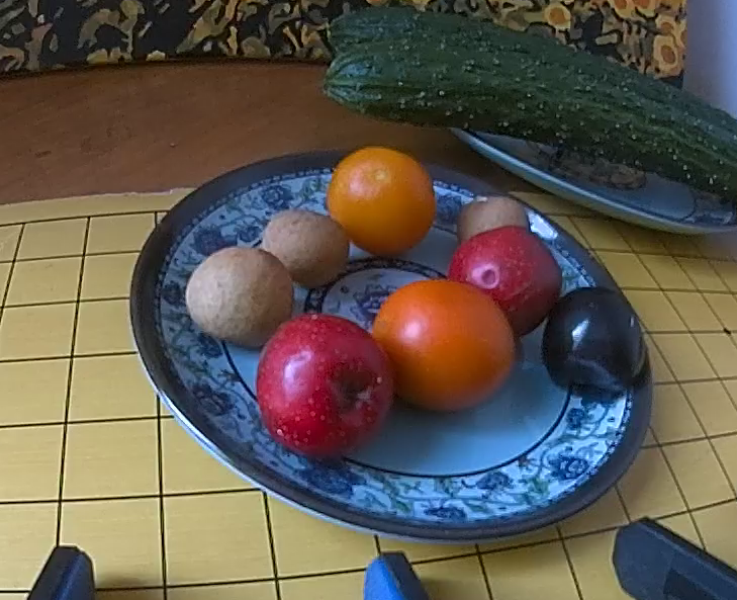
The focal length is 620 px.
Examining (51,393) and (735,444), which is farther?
(735,444)

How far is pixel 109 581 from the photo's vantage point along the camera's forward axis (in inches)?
4.35

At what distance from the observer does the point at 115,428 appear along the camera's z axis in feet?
0.46

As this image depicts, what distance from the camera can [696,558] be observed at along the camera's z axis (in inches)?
4.34

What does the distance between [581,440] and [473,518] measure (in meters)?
0.04

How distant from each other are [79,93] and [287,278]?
211mm

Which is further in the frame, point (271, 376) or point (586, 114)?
point (586, 114)

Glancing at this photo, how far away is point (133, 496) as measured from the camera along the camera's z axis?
0.13 metres

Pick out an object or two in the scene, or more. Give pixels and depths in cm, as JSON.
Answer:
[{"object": "dark plum", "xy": [592, 339], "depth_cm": 15.7}, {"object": "blue-patterned plate", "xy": [454, 499], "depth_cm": 13.4}]

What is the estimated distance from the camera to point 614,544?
0.434 ft

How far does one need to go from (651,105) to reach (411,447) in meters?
0.19

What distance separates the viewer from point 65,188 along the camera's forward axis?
22.1 cm

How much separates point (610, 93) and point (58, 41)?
282 millimetres

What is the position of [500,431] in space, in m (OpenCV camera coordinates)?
(0.035, 0.032, 0.156)

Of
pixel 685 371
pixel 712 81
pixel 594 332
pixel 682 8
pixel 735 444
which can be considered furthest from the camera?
pixel 712 81

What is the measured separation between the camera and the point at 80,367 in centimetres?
15.0

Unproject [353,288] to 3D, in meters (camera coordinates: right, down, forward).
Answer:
(-0.004, -0.003, 0.186)

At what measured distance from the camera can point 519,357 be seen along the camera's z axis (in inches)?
6.96
